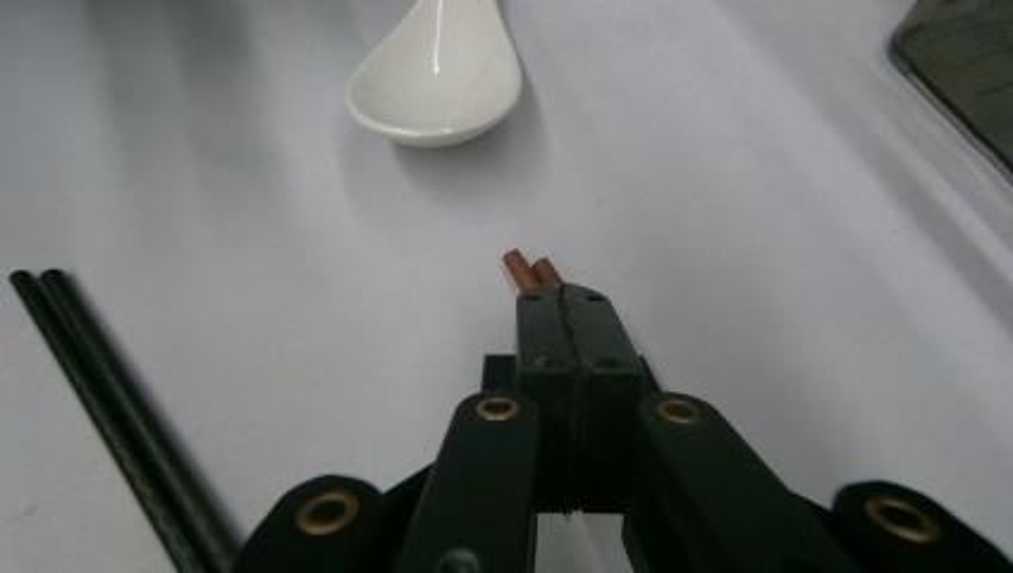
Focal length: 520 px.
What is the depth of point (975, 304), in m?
0.118
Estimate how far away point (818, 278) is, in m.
0.122
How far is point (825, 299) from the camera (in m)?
0.120
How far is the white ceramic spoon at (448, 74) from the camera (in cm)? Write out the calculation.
Actual span ≈ 4.1 cm
Endpoints: (357, 74), (519, 74)
Span in pixels = 519 - 357 = 162 px
Depth = focal length × actual span / span in pixels = 520 × 4.1 / 162 = 13.2 cm
